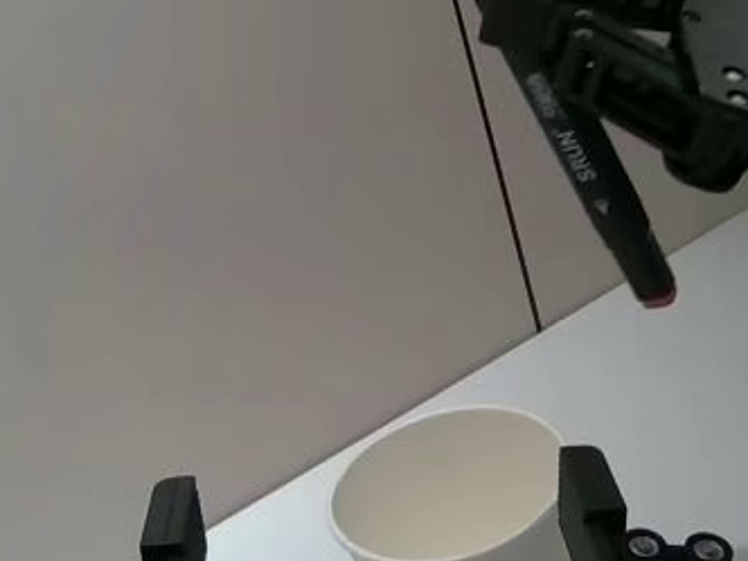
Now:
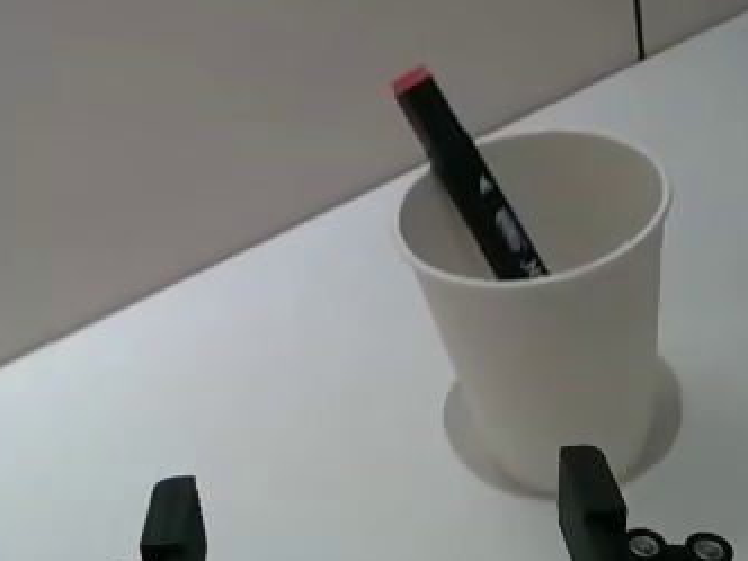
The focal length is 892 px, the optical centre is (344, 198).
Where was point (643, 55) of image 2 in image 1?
[539, 327]
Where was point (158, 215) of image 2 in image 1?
[97, 522]
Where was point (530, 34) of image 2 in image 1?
[437, 317]
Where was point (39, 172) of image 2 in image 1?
out of view
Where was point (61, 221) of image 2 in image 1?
[1, 538]
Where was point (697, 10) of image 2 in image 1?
[583, 281]
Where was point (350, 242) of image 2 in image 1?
[287, 532]
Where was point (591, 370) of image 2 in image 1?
out of view
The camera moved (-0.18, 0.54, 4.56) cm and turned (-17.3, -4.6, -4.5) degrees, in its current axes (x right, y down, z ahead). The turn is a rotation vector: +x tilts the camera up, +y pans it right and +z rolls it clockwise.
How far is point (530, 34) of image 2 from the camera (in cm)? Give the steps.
Match in image 1: (437, 317)
Lens distortion: small
Without the rotation = (437, 317) rotated by (17.3, 4.6, 4.5) degrees = (512, 55)
Disparity in y = 55 - 34 = 21 px
Pixels from centre = 55 - 198 = -143 px
Depth = (focal length × move down - pixels from centre × move ahead) / disparity = (892 × 0.54 - (-143) × 4.56) / 21 = (481.68 - (-652.08)) / 21 = 1133.76 / 21 = 54.0 cm
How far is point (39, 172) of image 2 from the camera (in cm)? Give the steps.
Match in image 1: out of view, so can't triangulate
Depth ≈ 43.9 cm
